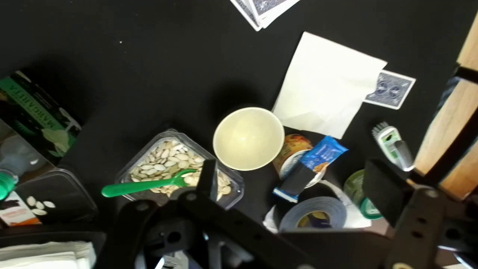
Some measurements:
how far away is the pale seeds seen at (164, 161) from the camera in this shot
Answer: 17.6 in
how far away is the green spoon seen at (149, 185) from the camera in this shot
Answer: 16.8 in
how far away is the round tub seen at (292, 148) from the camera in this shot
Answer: 18.8 in
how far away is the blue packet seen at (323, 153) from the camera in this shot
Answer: 18.4 in
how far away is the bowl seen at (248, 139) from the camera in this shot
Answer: 18.1 in
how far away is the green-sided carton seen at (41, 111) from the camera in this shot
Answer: 14.1 in
